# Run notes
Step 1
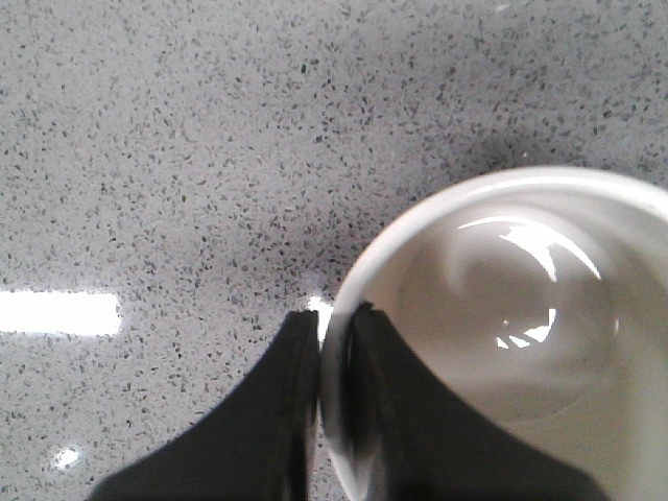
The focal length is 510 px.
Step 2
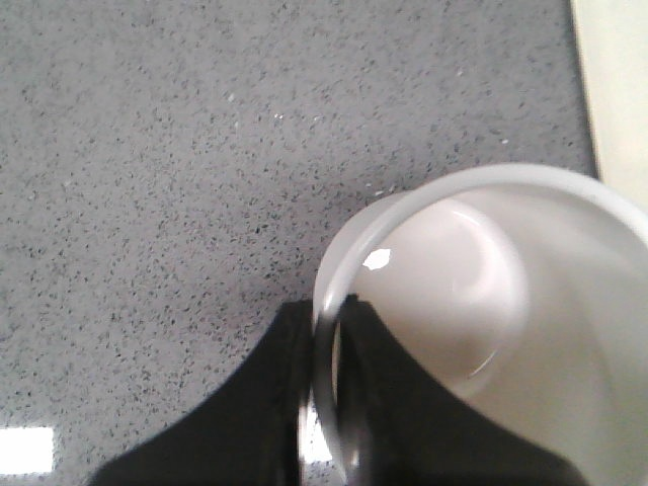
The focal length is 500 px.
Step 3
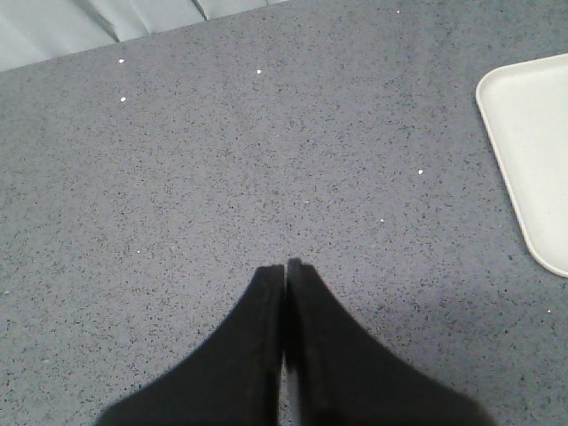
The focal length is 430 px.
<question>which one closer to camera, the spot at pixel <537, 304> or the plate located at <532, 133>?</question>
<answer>spot at pixel <537, 304></answer>
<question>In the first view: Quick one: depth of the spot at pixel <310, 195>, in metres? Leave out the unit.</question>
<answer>0.205</answer>
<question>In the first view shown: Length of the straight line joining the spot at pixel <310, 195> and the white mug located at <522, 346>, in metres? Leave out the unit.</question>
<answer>0.096</answer>
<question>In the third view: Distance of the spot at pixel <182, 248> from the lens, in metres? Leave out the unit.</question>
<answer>0.447</answer>
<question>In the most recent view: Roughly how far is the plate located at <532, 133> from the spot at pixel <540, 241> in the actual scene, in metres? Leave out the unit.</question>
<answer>0.108</answer>
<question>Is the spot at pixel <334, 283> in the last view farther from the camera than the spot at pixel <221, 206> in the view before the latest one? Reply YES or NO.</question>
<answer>YES.</answer>
